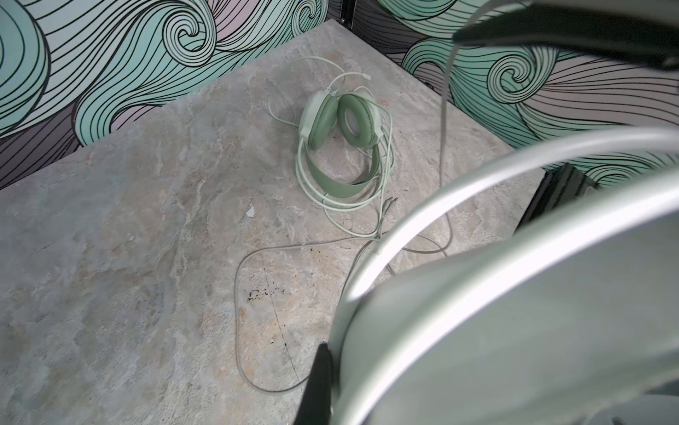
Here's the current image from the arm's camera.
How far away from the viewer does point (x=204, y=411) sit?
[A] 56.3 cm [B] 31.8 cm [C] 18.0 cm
[B]
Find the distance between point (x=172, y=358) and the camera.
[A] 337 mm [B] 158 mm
[A]
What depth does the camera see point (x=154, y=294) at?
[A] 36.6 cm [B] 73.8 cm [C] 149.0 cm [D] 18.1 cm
[A]
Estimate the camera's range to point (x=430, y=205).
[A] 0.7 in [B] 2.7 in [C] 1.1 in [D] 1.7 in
[B]
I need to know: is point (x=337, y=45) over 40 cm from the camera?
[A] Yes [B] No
[A]
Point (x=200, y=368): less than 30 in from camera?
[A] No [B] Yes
[B]
